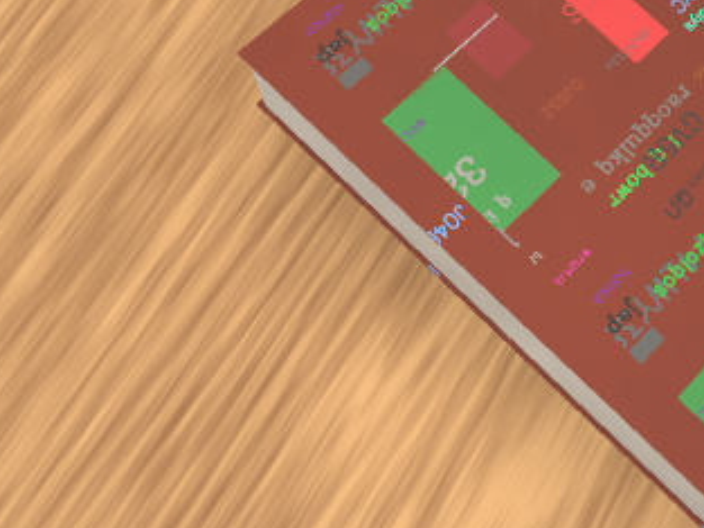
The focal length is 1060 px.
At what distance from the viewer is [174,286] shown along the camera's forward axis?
0.948 feet

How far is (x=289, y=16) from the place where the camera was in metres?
0.273

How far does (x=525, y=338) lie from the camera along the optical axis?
0.867 feet

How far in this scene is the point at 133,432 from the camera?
27.9 cm

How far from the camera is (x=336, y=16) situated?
273 mm

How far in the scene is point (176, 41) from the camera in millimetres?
308

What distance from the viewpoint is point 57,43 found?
12.21 inches
